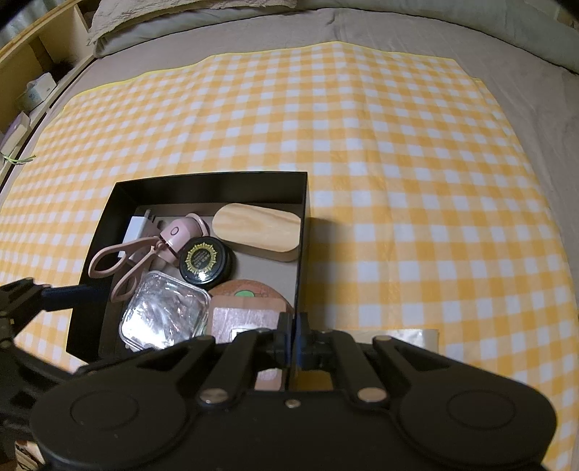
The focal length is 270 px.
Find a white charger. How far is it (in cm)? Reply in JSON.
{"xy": [134, 227], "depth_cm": 23.8}
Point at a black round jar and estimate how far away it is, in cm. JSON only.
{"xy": [204, 260], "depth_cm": 23.4}
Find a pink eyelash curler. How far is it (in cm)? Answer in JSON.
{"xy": [176, 235], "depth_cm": 24.6}
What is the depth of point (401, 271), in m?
0.23
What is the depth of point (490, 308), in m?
0.21
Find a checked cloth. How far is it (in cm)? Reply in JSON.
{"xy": [397, 163], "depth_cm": 28.6}
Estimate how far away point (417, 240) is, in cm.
24.4
